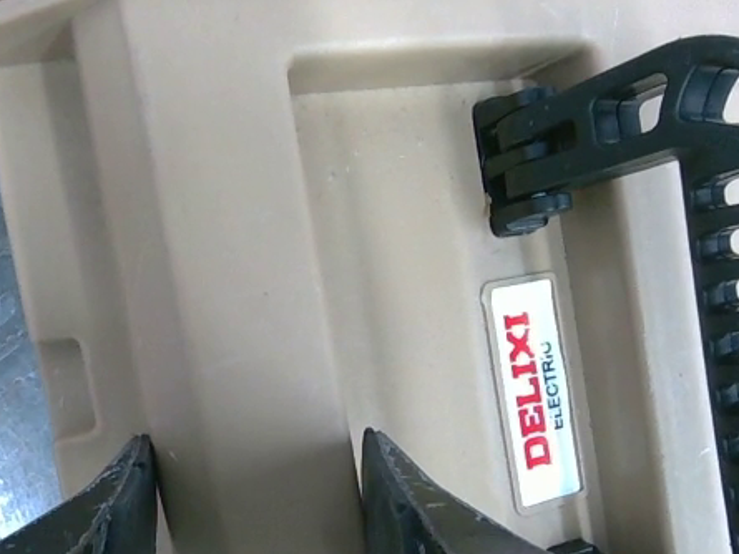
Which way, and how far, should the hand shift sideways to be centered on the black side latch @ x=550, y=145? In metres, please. right: 0.067
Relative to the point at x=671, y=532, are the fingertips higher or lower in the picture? higher
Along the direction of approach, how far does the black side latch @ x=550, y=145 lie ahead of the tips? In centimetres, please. 5.6
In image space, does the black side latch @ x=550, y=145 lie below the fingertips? no
